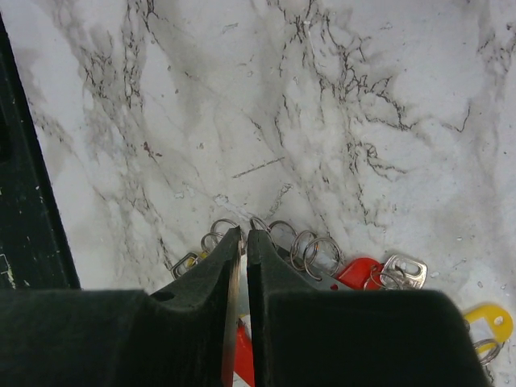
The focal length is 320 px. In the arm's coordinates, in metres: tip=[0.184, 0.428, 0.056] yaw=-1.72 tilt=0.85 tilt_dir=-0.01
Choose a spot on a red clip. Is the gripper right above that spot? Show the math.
Red clip: at (242, 359)
Going straight down, the gripper lands at: (257, 223)
Error right in the picture ≈ -0.010 m
Error up in the picture ≈ -0.085 m
Picture right, in the arm's axes = (cos(yaw), sin(yaw)) = (cos(-1.72), sin(-1.72)) = (-0.149, -0.989)
Picture up, in the arm's axes = (-sin(yaw), cos(yaw)) = (0.989, -0.149)
Move = error right * picture right + error up * picture up = -0.010 * (-0.149, -0.989) + (-0.085) * (0.989, -0.149) = (-0.083, 0.023) m
New position = tip + move = (0.184, 0.428) + (-0.083, 0.023) = (0.101, 0.451) m
Length of the move = sqrt((-0.083)^2 + 0.023^2) = 0.086 m
Lined up (within 0.02 m)? 0.086 >= 0.02, so no
